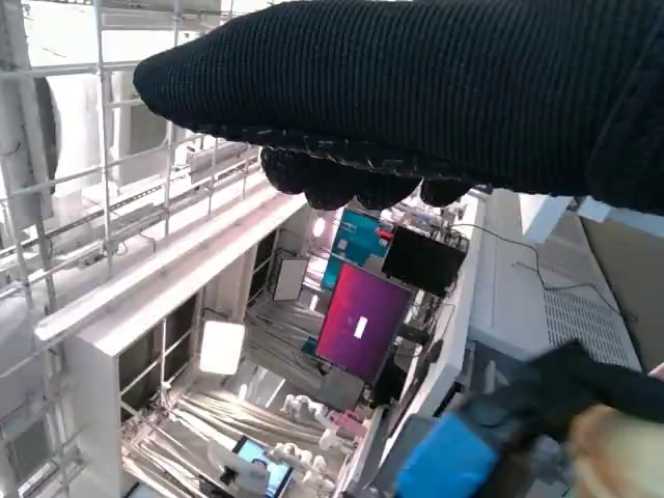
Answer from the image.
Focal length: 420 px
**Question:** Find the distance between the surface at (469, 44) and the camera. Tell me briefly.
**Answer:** 5.8cm from the camera.

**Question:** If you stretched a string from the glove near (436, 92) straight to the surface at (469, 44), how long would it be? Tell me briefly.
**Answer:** Around 0.8cm, point to point.

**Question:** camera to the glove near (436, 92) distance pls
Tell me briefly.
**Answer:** Depth: 6.1cm.

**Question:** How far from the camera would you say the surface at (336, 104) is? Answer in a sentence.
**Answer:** I'd say 6.6cm.

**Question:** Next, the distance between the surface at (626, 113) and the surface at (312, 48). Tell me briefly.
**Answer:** Roughly 4.4cm in a straight line.

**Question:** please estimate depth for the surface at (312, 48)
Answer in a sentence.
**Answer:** It's 6.5cm away.

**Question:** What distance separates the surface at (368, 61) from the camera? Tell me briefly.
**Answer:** Close to 6.2cm.

